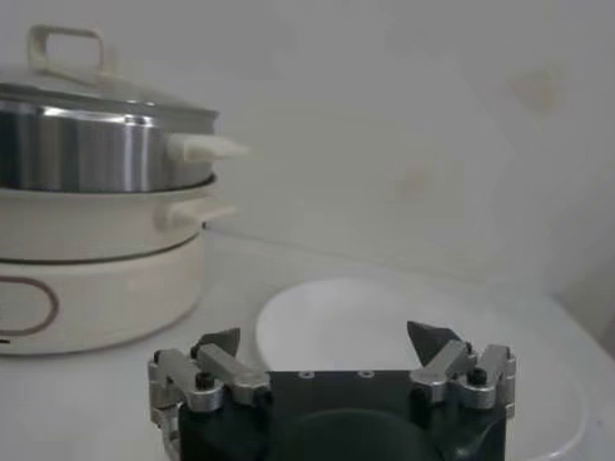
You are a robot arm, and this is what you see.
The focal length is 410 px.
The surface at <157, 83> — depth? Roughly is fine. The surface at <157, 83> sits about 29 inches away.
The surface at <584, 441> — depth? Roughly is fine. The surface at <584, 441> sits about 13 inches away.
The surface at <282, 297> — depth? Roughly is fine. The surface at <282, 297> sits about 19 inches away.
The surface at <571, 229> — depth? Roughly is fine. The surface at <571, 229> sits about 25 inches away.
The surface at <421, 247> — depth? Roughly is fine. The surface at <421, 247> sits about 27 inches away.
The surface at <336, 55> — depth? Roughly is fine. The surface at <336, 55> sits about 26 inches away.
